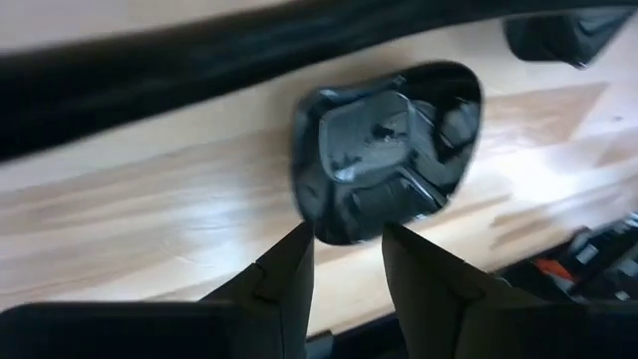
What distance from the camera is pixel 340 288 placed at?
23.8 centimetres

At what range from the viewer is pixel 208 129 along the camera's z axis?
11.4 cm

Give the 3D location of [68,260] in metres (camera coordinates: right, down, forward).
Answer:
(-0.100, 0.031, 0.126)

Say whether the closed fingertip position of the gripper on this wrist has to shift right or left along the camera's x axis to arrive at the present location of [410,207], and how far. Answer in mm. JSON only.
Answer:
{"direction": "right", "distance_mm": 31}

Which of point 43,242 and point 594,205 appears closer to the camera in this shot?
point 43,242

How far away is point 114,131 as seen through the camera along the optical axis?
0.101 metres

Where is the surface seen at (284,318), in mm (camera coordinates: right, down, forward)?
(-7, 26, 62)

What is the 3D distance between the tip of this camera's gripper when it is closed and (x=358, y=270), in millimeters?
131

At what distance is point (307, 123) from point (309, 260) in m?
0.050

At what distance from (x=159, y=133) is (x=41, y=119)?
31 mm

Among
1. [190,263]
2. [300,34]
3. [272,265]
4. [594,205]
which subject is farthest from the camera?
[594,205]

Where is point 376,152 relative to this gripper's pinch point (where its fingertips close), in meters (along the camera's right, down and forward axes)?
(0.012, -0.031, 0.021)

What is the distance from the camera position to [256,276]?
0.221ft

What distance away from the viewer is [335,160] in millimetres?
125

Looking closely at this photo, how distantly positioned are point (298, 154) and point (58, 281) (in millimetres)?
113

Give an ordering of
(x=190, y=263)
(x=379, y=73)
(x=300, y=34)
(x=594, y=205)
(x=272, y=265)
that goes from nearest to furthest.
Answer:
(x=272, y=265)
(x=300, y=34)
(x=379, y=73)
(x=190, y=263)
(x=594, y=205)

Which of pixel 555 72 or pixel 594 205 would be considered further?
pixel 594 205

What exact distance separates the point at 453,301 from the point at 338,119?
0.075 metres

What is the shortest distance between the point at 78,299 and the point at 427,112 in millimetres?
170

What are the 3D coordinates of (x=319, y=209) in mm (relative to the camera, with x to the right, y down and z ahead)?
(-1, 11, 135)

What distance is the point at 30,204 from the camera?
106 mm

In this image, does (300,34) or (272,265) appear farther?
(300,34)

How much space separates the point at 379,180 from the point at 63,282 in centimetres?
13.9

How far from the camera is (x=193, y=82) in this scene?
9.6cm

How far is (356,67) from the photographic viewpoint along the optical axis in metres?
0.120

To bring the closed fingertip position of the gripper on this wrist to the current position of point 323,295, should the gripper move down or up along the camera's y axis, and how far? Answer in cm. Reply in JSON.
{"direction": "down", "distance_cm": 6.3}

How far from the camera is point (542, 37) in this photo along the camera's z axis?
127 millimetres
